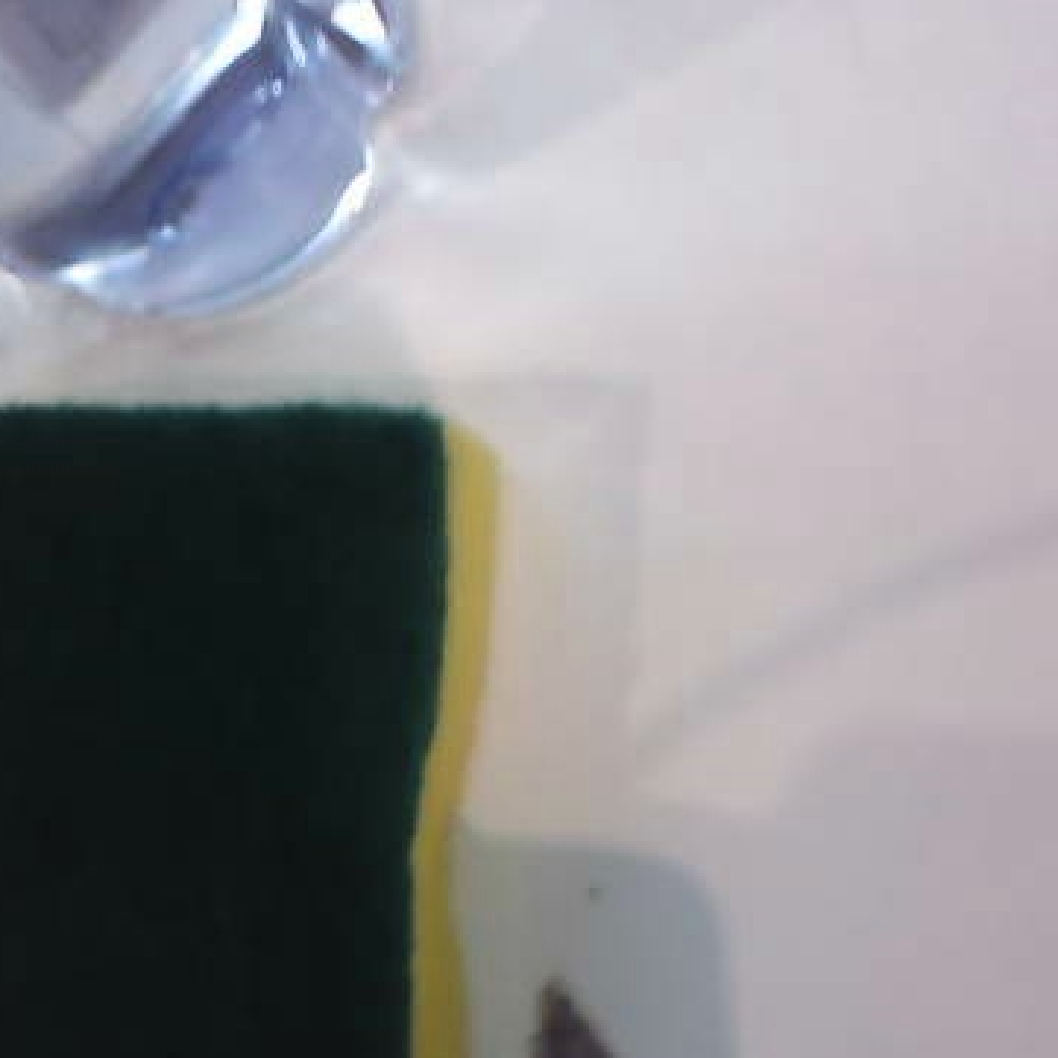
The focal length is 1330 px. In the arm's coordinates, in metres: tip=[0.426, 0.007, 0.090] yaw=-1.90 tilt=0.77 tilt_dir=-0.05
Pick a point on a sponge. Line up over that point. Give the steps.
Sponge: pixel (124, 786)
Where the gripper would land: (406, 919)
Error right in the image: about -0.029 m
Error up in the image: about 0.012 m
Image right, in the arm's axes = (cos(yaw), sin(yaw)) = (cos(-1.90), sin(-1.90)) = (-0.323, -0.946)
Image up, in the arm's axes = (-sin(yaw), cos(yaw)) = (0.946, -0.323)
Move = error right * image right + error up * image up = -0.029 * (-0.323, -0.946) + 0.012 * (0.946, -0.323) = (0.021, 0.024) m
Target = tip + move = (0.426, 0.007) + (0.021, 0.024) = (0.447, 0.031) m
Length of the move = sqrt(0.021^2 + 0.024^2) = 0.032 m
Lined up before the move (within 0.02 m)? 0.032 >= 0.02, so no
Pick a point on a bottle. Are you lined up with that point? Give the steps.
Bottle: pixel (95, 51)
Where the gripper would land: (406, 919)
Error right in the image: about -0.015 m
Error up in the image: about 0.075 m
Image right, in the arm's axes = (cos(yaw), sin(yaw)) = (cos(-1.90), sin(-1.90)) = (-0.323, -0.946)
Image up, in the arm's axes = (-sin(yaw), cos(yaw)) = (0.946, -0.323)
Move = error right * image right + error up * image up = -0.015 * (-0.323, -0.946) + 0.075 * (0.946, -0.323) = (0.076, -0.010) m
Target = tip + move = (0.426, 0.007) + (0.076, -0.010) = (0.502, -0.003) m
Length of the move = sqrt(0.076^2 + (-0.010)^2) = 0.077 m
Lined up (within 0.02 m)? 0.077 >= 0.02, so no
